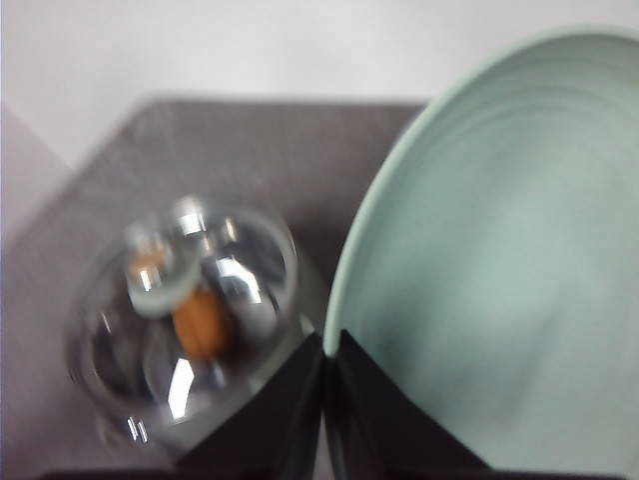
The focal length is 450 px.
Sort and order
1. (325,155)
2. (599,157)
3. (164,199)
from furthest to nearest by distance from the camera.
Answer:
1. (164,199)
2. (325,155)
3. (599,157)

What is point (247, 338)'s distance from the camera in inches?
19.12

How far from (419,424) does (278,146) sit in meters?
0.67

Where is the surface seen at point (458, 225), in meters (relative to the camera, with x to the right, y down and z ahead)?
(0.044, -0.004, 0.152)

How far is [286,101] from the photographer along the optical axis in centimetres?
78.7

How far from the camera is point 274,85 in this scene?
2.709 ft

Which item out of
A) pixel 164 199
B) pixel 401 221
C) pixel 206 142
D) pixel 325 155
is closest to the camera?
pixel 401 221

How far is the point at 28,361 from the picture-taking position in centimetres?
60.0

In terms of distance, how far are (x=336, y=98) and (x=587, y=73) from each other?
637 mm

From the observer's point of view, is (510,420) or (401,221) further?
(510,420)

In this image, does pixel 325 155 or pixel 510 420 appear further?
pixel 325 155

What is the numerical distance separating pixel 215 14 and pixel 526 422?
0.79 metres

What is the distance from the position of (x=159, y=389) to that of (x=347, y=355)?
13.61 inches

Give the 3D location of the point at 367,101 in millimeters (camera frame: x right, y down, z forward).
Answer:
(64, -220, 726)

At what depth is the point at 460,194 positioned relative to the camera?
148 mm

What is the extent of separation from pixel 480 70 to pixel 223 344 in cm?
40.6

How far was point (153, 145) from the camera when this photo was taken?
2.686 ft

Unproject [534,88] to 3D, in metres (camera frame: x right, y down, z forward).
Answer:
(0.064, -0.047, 0.142)

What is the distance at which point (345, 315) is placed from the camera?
0.13 meters

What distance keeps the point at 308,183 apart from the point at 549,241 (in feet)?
1.65

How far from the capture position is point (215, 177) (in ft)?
2.35

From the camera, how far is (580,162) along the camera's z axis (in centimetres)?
16.1

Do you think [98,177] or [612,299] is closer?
[612,299]
